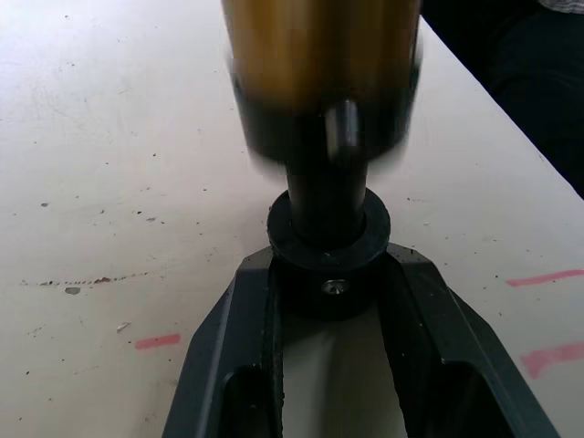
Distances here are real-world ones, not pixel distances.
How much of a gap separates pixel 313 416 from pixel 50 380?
65 mm

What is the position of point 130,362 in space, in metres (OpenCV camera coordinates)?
(-0.040, 0.036, 0.088)

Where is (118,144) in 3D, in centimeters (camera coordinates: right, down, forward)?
(-6.8, -2.9, 13.8)

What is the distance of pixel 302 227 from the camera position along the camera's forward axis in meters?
0.08

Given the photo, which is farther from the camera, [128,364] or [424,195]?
[424,195]

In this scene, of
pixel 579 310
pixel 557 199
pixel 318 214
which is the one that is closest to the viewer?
pixel 318 214

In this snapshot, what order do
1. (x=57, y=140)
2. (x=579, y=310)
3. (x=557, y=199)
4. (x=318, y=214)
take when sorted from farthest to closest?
(x=57, y=140), (x=557, y=199), (x=579, y=310), (x=318, y=214)

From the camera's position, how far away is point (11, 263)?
0.11 meters

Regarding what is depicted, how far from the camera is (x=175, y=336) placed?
0.300 ft

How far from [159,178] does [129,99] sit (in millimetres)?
54

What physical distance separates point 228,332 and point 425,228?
7.5 cm

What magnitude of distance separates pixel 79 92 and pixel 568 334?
20.2 centimetres

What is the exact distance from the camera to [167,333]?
0.09 metres

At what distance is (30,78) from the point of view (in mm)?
169

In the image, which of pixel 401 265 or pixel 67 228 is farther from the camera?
pixel 67 228

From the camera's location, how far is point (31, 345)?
0.301 ft

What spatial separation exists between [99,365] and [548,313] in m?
0.12

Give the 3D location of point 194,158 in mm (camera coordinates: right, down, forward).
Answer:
(-36, -22, 132)

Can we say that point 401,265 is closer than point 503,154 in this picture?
Yes

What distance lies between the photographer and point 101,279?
0.10 metres

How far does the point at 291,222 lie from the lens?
0.268 ft

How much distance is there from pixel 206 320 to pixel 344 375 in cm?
3.9

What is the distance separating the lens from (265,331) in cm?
6.3
